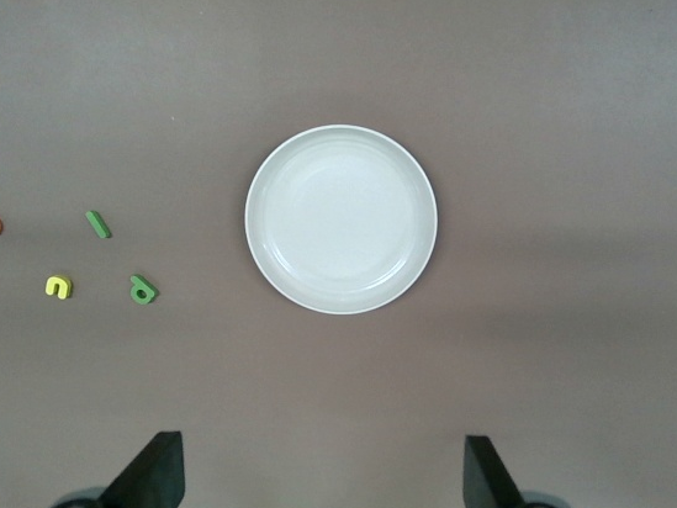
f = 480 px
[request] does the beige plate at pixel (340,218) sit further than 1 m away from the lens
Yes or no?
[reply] No
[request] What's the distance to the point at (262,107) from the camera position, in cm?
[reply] 49.6
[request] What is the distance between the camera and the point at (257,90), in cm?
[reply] 49.2
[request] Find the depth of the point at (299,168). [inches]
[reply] 19.8
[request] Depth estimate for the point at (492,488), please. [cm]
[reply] 11.3
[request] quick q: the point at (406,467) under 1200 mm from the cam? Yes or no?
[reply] Yes
